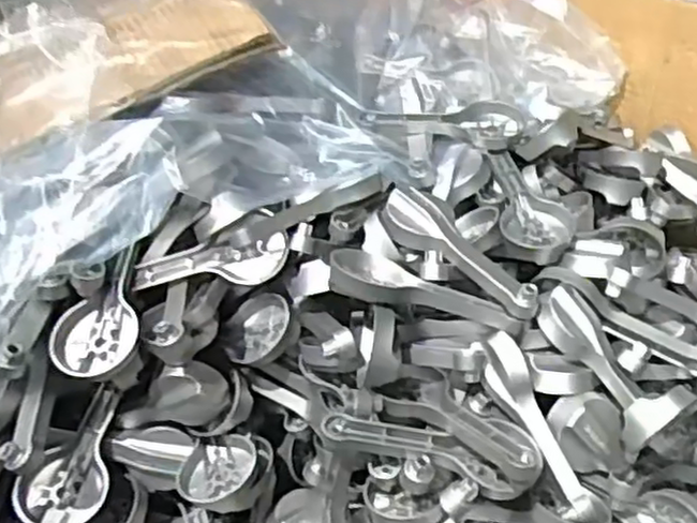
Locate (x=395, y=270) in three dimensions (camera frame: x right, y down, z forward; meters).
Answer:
(0.035, 0.007, 0.553)

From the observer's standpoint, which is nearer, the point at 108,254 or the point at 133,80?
the point at 108,254

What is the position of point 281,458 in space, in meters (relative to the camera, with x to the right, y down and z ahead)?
(-0.052, 0.158, 0.634)

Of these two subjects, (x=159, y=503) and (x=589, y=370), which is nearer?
(x=589, y=370)

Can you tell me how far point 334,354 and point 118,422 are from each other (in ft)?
0.632

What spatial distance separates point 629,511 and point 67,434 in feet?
1.321

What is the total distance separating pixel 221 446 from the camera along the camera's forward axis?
608mm

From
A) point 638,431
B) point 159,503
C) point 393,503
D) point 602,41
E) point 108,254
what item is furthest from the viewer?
point 602,41

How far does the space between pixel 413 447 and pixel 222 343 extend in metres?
0.181

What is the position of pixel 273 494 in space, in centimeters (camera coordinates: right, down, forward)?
(-5.7, 18.5, 62.6)

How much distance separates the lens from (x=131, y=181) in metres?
0.566

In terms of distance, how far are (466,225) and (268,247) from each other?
15.8 cm

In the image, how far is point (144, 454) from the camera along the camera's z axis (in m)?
0.650

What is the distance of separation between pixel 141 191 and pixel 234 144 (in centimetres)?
8.7

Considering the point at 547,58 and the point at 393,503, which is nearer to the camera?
the point at 393,503

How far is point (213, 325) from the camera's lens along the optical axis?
569mm

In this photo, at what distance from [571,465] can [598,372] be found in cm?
6.8

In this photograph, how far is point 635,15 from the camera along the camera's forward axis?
0.748 m

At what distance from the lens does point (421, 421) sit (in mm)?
529

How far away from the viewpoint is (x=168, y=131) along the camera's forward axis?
57.1 centimetres

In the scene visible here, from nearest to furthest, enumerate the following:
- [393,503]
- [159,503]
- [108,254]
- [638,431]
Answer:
1. [638,431]
2. [393,503]
3. [108,254]
4. [159,503]

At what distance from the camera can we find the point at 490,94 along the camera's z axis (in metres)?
0.758

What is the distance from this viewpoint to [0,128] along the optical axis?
60.3 centimetres
